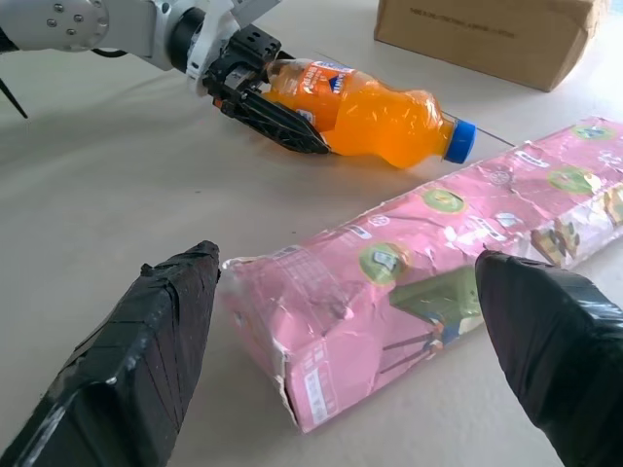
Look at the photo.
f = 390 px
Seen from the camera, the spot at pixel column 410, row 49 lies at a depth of 43.6 centimeters.
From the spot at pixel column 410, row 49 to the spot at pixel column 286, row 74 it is 22.2 centimeters.
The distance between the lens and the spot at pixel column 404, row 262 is 16.0 centimeters.
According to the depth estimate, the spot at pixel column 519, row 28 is 36.3 centimeters from the camera.
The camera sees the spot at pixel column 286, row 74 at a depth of 28.4 centimeters.
